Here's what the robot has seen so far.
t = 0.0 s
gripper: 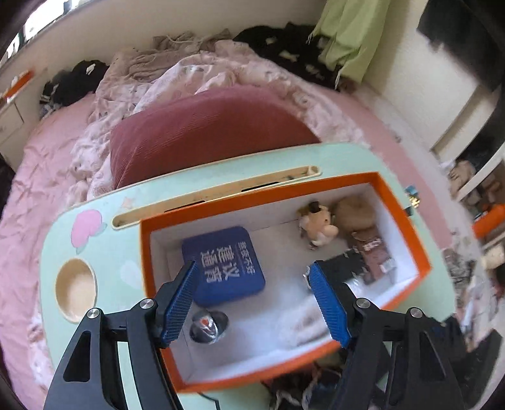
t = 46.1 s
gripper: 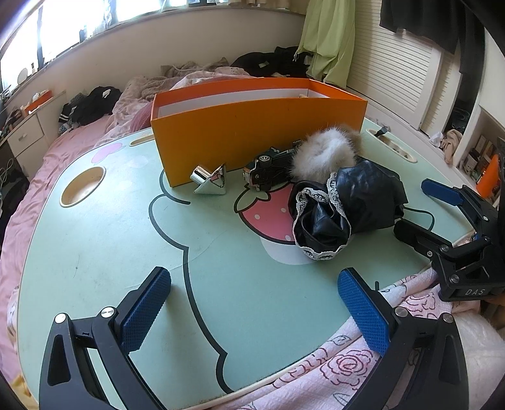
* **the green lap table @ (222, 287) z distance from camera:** 11.2 centimetres
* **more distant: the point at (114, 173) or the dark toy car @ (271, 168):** the point at (114, 173)
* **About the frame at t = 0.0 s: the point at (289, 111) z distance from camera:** 31.6 centimetres
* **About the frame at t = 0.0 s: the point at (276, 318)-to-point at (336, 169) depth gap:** 11.8 centimetres
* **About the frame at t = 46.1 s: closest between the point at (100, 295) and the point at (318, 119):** the point at (100, 295)
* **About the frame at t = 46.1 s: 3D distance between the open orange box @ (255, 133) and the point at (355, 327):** 16.7 centimetres
